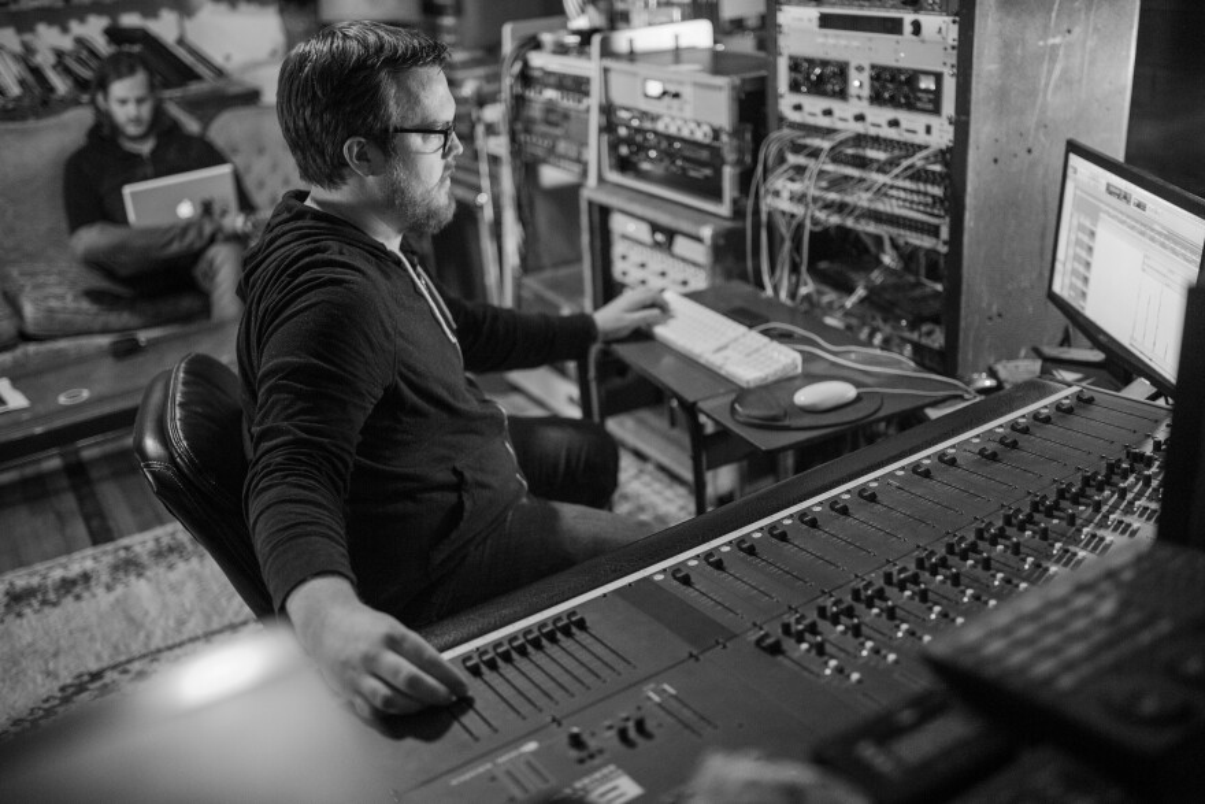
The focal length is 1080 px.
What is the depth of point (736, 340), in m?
2.074
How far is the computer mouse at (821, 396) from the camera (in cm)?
180.7
